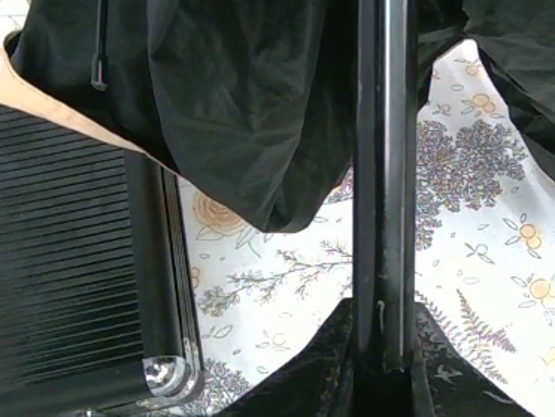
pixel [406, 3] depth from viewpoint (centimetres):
10
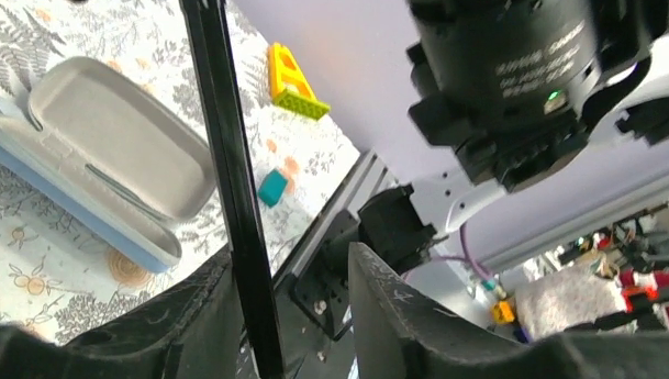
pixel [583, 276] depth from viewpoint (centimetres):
86
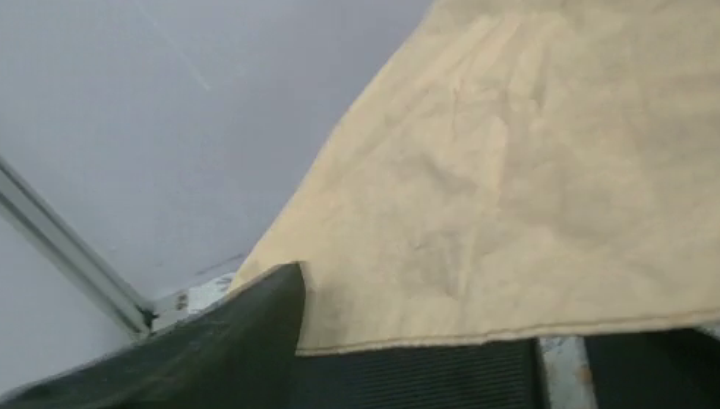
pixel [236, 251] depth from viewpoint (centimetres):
83
